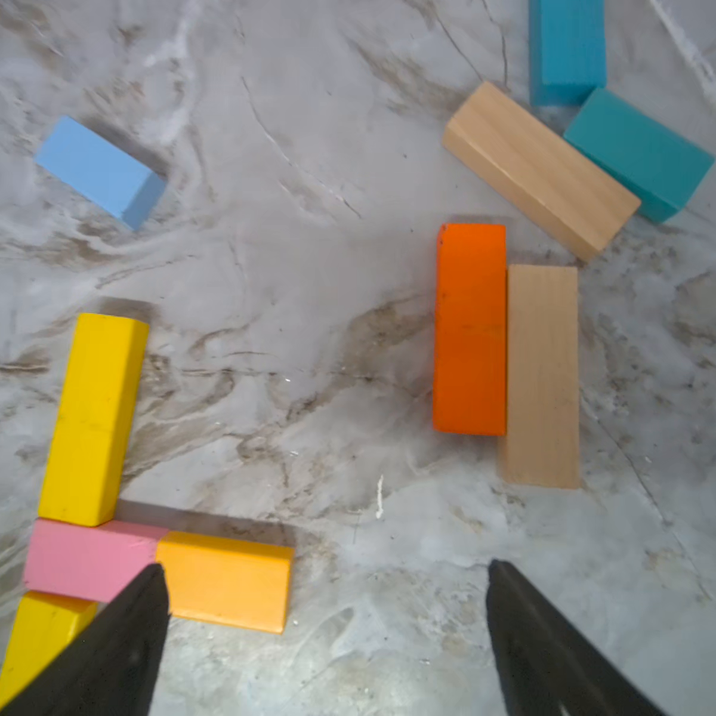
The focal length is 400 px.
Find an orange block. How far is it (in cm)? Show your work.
Pixel: (469, 329)
Edge pixels: (469, 434), (472, 224)
Span in pixels = √((472 - 469)² + (434 - 224)²) = 210 px
Actual span ≈ 8.9 cm
Distance = focal length × actual span / span in pixels = 400 × 8.9 / 210 = 17.0 cm
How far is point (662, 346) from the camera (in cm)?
18.4
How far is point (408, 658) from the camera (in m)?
0.18
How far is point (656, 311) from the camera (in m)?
0.19
